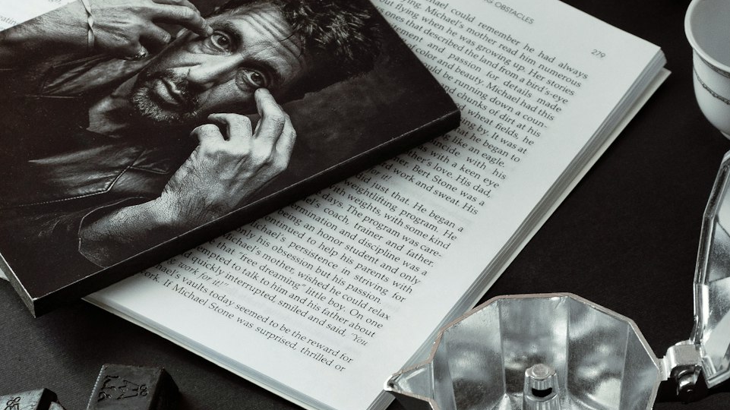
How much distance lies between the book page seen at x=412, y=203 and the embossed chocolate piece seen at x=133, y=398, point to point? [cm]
13.6
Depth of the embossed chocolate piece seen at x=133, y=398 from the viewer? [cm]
58.4
